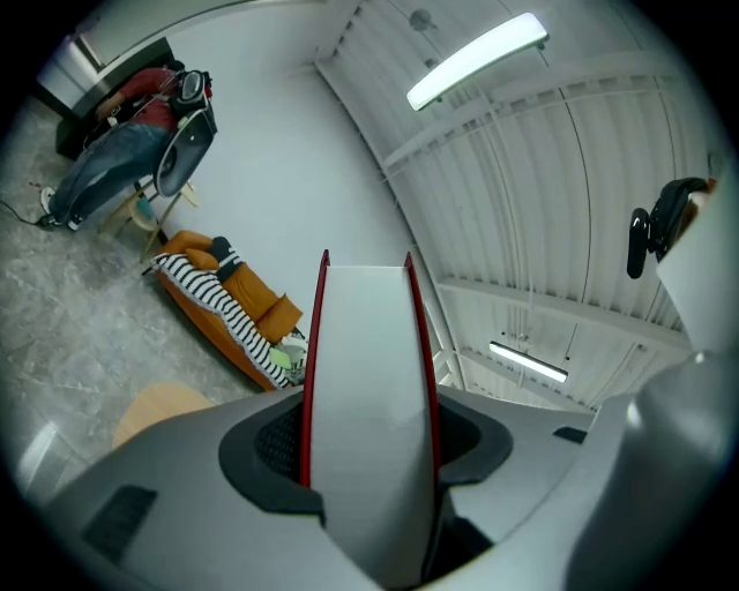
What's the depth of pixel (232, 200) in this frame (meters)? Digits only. 1.390
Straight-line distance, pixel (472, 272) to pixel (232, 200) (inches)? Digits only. 115.1
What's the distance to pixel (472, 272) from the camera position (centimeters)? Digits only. 208.7
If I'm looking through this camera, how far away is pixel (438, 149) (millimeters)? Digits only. 1413
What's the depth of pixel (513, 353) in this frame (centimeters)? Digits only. 178.1
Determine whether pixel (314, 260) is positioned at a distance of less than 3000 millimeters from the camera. Yes
